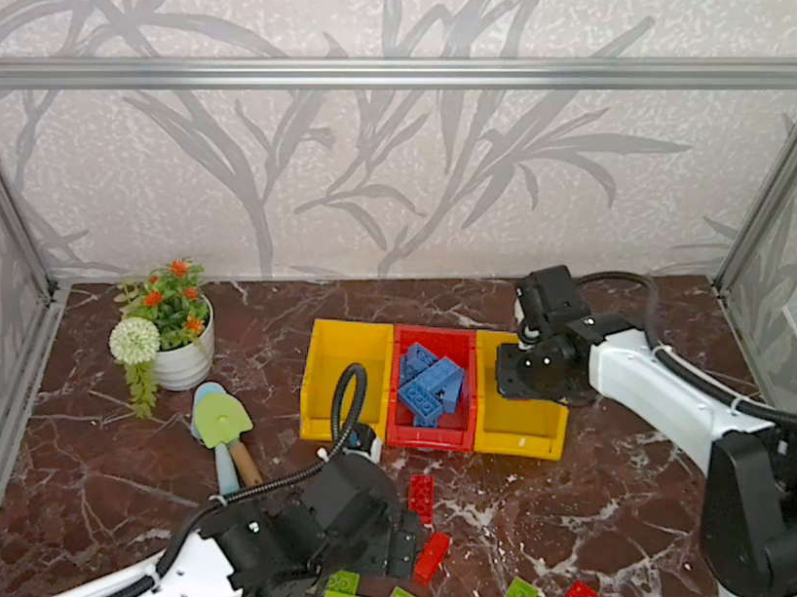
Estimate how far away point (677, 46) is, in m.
0.959
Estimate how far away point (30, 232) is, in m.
1.168
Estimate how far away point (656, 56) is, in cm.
96.4
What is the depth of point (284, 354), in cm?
114.4
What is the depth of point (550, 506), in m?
0.967
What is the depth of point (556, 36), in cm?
94.6
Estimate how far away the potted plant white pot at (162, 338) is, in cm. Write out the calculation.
Real size ~ 14.8 cm
Edges: (112, 356), (213, 320)
Size in pixels = sqrt((213 - 112)**2 + (356 - 320)**2) = 107 px
Focal length ~ 720 px
Depth = focal length * real size / size in pixels = 720 * 14.8 / 107 = 99.6 cm
